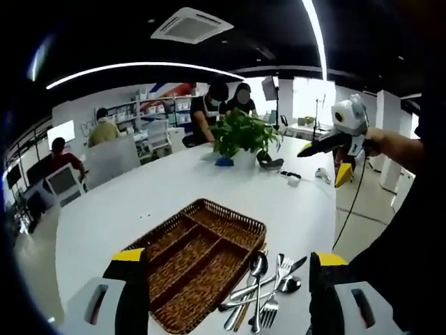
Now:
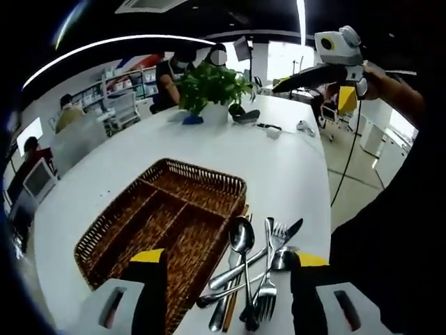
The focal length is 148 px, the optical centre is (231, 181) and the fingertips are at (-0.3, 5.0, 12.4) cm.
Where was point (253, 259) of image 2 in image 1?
[264, 282]
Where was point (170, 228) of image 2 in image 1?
[207, 254]
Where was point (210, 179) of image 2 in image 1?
[239, 221]
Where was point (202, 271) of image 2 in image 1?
[226, 286]
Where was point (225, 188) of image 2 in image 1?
[250, 229]
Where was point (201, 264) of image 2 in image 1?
[226, 282]
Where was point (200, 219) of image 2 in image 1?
[229, 250]
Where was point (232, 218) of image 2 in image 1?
[254, 251]
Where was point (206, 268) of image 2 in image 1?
[229, 284]
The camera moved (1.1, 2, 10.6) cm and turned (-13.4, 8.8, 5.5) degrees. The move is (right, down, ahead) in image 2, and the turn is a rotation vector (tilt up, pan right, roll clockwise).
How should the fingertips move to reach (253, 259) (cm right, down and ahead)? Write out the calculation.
In image 1: (264, 282)
Lens distortion: too large to triangulate
Depth ≈ 22.8 cm
Right of the camera ≈ 3.7 cm
Down from the camera ≈ 13.4 cm
Offset = (right, down, depth) - fingertips = (3.7, 13.4, 22.8) - (-0.3, 5.0, 12.4) = (4.0, 8.4, 10.4) cm
If I closed now, would that point be between the fingertips? no
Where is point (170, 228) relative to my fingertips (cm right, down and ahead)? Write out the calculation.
In image 1: (207, 254)
Lens distortion: too large to triangulate
Depth ≈ 23.2 cm
Right of the camera ≈ -10.7 cm
Down from the camera ≈ 8.1 cm
Offset = (right, down, depth) - fingertips = (-10.7, 8.1, 23.2) - (-0.3, 5.0, 12.4) = (-10.4, 3.1, 10.8) cm
If I closed now, would that point be between the fingertips? no
